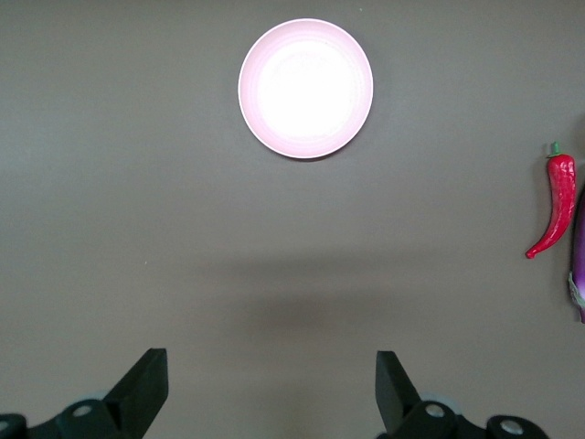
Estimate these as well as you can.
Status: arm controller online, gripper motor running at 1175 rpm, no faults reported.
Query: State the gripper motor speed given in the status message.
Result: 1175 rpm
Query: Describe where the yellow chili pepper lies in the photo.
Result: The chili pepper is red, not yellow, and it lies near the right edge.
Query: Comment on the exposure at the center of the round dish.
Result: The center of the dish is overexposed and looks washed out to pure white.
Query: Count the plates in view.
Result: One plate
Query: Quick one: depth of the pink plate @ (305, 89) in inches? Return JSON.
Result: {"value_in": 21}
